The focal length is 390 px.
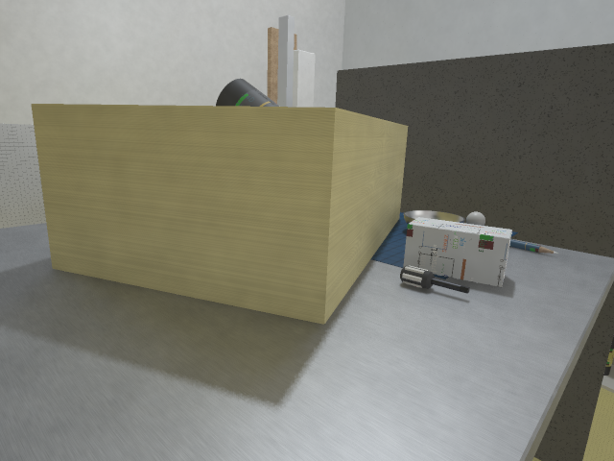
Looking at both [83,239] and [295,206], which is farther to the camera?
[83,239]

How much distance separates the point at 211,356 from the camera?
1.148 ft

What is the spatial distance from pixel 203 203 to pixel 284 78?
178.2cm

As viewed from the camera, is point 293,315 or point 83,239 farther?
point 83,239

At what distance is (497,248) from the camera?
52.9cm

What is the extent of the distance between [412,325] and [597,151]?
811 millimetres

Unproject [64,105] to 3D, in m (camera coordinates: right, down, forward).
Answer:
(-0.294, -0.152, 0.475)

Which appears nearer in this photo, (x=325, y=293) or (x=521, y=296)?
(x=325, y=293)

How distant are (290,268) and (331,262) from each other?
1.74 inches

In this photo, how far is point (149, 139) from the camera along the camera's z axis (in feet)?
1.452

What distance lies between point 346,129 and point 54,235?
1.377 ft

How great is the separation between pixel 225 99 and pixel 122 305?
17.06 inches

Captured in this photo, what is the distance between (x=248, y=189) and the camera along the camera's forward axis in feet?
1.351

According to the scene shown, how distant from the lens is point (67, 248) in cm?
52.7

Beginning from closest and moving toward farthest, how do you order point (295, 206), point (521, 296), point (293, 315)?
point (295, 206)
point (293, 315)
point (521, 296)

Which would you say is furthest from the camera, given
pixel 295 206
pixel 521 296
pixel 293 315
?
pixel 521 296

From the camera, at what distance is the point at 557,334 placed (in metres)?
0.413

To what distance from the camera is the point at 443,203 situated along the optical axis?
3.916 ft

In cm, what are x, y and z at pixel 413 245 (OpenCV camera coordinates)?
(16.0, 2.2, 58.5)

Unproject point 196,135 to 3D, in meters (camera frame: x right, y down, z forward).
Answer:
(-0.119, -0.102, 0.420)

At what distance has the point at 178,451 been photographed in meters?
0.246

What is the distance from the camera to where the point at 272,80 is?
2750mm

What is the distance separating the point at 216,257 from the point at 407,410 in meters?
0.257
